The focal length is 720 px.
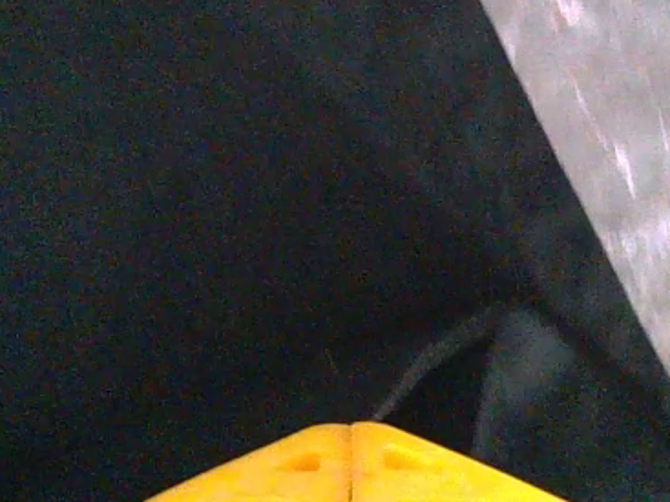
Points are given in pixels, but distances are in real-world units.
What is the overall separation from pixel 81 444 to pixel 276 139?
0.089 m

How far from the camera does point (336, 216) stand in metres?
0.175

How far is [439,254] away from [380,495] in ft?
0.353

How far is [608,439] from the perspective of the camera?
0.178 m

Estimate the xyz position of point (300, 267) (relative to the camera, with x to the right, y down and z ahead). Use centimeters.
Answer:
(-0.8, 0.4, 17.6)

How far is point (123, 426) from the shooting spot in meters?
0.180

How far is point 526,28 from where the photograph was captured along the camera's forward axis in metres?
0.169

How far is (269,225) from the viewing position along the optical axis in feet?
0.572

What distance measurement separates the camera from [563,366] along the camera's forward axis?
0.176 m

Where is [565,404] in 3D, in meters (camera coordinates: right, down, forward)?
(0.056, 0.037, 0.175)

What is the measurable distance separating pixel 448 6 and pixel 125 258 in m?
0.100

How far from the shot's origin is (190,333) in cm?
17.7

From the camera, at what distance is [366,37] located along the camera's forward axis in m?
0.170

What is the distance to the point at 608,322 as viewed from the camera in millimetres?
177

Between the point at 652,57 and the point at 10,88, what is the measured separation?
157mm

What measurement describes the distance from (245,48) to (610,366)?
11.9 cm

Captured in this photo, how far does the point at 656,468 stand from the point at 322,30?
0.448 feet

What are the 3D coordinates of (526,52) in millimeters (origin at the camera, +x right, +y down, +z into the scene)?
(47, -49, 170)
